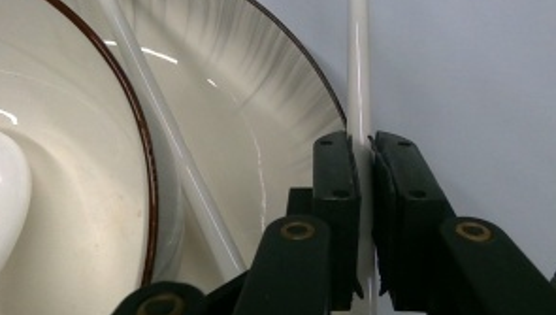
straight-line distance the plate seen at column 257, row 87 to point column 38, row 214 (m) ... 0.084
straight-line distance the bowl seen at column 48, row 144 to point column 80, row 165 (m) ... 0.013
straight-line distance point column 227, row 255 to point column 338, row 217 (m) ... 0.070
straight-line distance point column 502, row 208 to point column 163, row 34 (m) ... 0.142
the plate seen at column 257, row 87 depth (from camera) (m) ... 0.143
